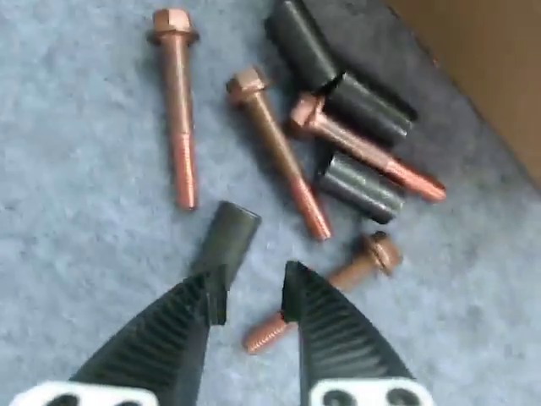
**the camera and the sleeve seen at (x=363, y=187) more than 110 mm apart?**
Yes.

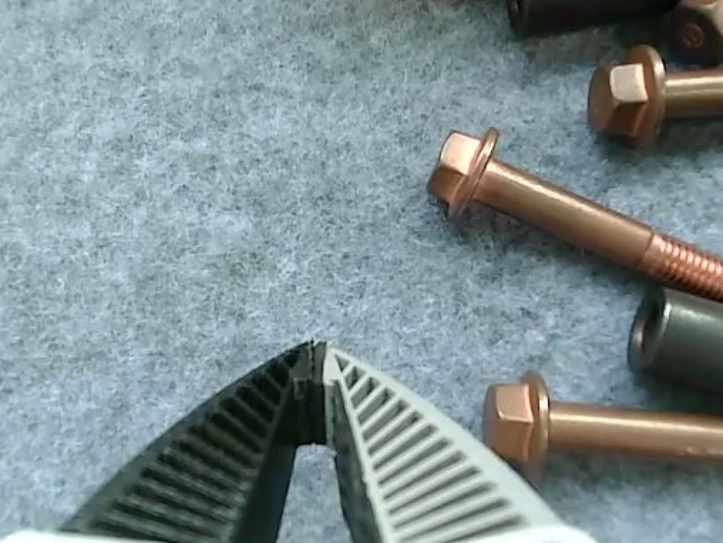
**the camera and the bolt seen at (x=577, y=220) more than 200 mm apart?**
No.

